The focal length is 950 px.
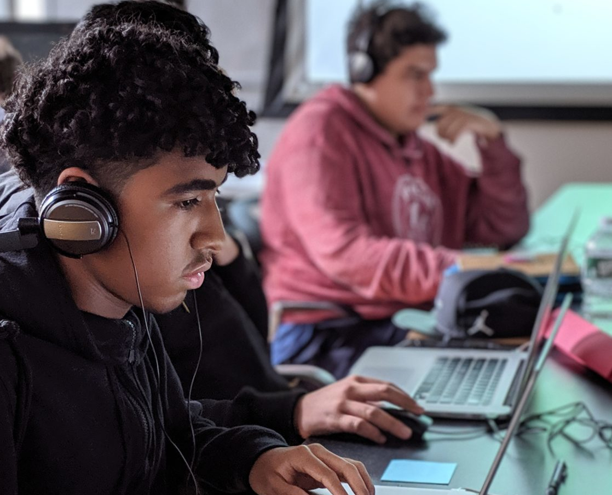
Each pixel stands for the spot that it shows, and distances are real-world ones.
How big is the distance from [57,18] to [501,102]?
1810 mm

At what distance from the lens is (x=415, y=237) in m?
2.25

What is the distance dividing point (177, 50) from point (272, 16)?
10.0 ft

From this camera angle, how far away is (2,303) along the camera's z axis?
0.76 metres

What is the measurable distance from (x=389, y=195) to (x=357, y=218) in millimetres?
195

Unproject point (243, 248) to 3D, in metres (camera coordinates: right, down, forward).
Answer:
(-0.10, 0.00, 1.49)

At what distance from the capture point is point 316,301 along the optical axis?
6.90ft

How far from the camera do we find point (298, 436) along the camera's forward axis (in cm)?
108

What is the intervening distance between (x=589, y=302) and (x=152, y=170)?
122 cm

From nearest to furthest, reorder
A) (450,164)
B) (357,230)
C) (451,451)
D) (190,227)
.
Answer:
(190,227) < (451,451) < (357,230) < (450,164)

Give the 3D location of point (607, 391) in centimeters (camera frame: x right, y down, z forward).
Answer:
(42, 20, 132)

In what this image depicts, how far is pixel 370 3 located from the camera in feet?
7.83

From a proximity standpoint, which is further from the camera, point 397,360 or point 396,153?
point 396,153

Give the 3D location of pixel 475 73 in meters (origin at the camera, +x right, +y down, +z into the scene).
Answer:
(0.66, -0.68, 3.70)

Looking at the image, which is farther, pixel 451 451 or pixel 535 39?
pixel 535 39

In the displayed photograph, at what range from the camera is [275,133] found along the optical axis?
3816 millimetres

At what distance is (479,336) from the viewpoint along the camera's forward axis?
1.58 meters

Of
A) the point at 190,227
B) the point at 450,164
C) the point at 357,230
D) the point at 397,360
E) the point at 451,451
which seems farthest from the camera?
the point at 450,164

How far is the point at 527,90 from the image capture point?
3646 millimetres

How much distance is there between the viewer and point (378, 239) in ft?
6.46

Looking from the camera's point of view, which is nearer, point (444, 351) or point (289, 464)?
point (289, 464)

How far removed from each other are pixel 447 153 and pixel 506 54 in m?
0.45

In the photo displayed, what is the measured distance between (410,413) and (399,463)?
0.11 metres
